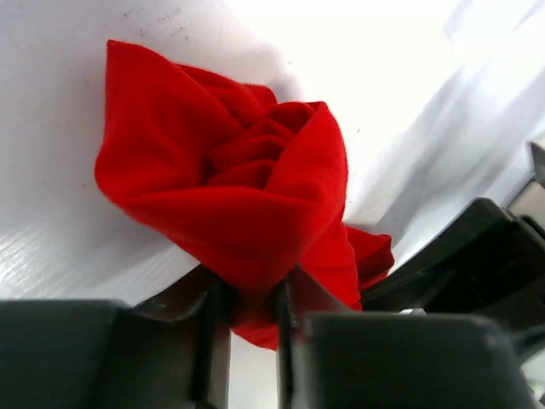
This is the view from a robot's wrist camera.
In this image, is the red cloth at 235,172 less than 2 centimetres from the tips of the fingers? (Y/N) N
